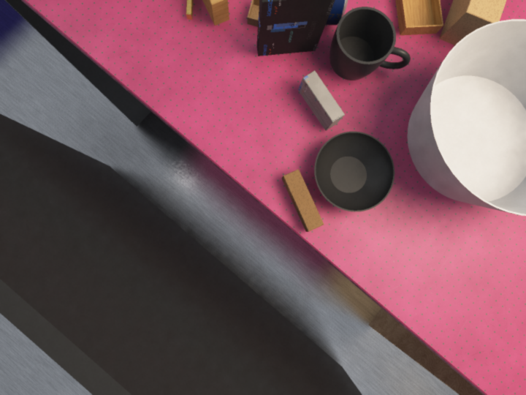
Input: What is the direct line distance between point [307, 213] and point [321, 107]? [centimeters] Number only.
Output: 15.3
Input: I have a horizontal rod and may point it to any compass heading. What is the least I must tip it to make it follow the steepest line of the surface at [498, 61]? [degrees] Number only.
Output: 77
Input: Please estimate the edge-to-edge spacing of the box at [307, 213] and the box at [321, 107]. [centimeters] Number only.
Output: 7.9
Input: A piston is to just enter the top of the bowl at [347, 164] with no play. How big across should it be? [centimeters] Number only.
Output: 11.3
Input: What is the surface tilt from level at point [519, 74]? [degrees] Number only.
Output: 77
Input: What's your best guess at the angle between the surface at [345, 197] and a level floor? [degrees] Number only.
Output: 38
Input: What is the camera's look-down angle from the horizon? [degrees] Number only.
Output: 84
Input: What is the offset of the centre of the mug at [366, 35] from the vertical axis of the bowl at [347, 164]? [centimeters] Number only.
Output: 18.5
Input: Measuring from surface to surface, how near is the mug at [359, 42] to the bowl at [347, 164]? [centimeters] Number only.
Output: 8.5
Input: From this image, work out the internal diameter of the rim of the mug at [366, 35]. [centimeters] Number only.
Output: 7.7
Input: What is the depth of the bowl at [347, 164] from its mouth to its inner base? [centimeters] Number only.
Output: 3.0
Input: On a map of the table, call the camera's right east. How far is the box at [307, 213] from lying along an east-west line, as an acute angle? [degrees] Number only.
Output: 66
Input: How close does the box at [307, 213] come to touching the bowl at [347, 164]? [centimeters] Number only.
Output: 1.5
